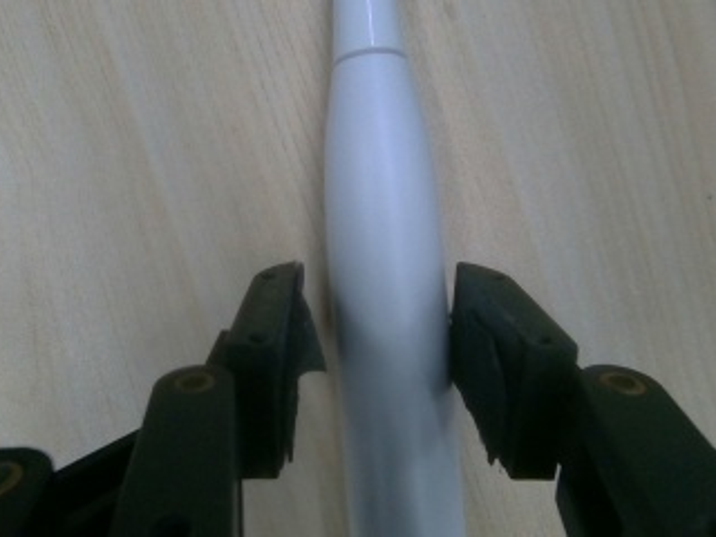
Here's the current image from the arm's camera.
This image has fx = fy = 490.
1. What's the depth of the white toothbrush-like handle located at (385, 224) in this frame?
0.088 m
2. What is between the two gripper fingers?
A long, smooth, pale grey-white handle-like object is between them.
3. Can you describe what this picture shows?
A smooth, pale grey-white handle-like object lies on a light wood-grain surface between two black gripper fingers.
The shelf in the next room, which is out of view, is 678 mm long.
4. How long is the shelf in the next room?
The shelf in the next room is 678 mm long.
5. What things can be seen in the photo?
A pale grey-white handle-like object, two black gripper fingers and a light wood-grain surface are in view.
